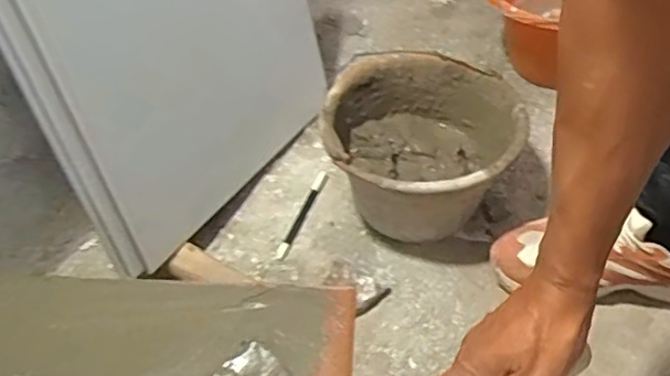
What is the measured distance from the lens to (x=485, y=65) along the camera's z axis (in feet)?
3.66

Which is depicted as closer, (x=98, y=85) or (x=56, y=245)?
(x=98, y=85)

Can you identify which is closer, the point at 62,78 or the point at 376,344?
the point at 62,78

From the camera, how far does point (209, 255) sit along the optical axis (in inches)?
32.82

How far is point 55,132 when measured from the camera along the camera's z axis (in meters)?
0.68

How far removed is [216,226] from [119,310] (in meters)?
0.30

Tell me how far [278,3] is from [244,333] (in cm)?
52.1

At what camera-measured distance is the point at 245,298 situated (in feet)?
1.91

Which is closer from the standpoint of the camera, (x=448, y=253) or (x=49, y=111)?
(x=49, y=111)

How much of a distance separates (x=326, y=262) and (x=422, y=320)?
0.484 feet

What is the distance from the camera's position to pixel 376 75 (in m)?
0.87

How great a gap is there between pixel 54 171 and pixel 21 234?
0.257ft

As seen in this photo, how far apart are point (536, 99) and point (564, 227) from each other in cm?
64.8

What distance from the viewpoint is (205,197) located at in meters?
0.87

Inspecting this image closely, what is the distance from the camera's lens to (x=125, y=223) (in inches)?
30.49

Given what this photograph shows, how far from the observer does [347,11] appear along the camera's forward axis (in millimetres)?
1245

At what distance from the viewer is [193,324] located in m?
0.57

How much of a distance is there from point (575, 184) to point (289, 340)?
27.0cm

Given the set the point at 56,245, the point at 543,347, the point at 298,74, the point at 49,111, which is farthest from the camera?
the point at 298,74

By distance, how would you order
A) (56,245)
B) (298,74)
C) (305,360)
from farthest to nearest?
(298,74)
(56,245)
(305,360)

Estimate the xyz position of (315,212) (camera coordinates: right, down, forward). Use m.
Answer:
(-0.023, 0.032, 0.897)

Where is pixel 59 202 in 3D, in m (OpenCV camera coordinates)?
(-0.321, 0.015, 0.819)

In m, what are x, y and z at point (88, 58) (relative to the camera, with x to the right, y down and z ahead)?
(-0.244, -0.131, 0.688)
